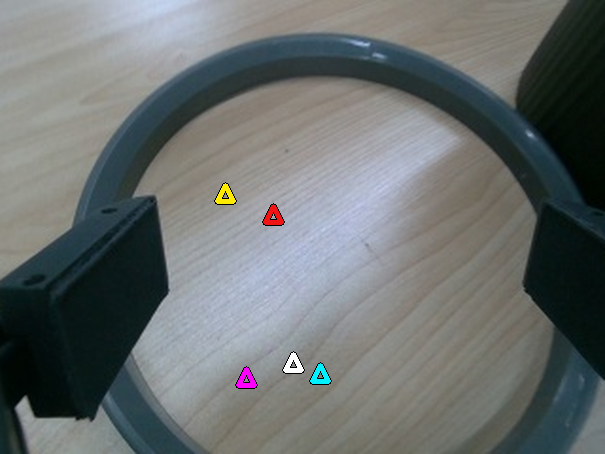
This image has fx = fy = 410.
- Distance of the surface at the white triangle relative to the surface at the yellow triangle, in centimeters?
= 9.4
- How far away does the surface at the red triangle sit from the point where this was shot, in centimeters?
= 21.8
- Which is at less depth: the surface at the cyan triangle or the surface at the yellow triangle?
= surface at the cyan triangle
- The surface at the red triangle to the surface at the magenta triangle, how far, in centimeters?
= 8.1
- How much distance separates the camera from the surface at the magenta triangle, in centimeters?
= 18.5
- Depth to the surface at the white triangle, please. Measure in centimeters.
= 18.9
